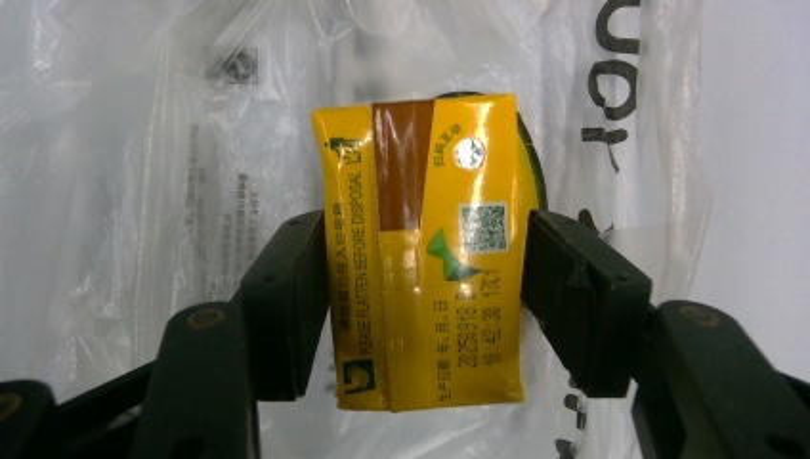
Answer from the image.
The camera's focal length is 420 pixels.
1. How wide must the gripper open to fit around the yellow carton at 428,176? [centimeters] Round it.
about 4 cm
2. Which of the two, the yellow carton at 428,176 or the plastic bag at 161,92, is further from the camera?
the plastic bag
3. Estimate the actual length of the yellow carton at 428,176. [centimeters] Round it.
about 6 cm
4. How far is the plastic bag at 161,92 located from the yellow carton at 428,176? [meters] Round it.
about 0.14 m
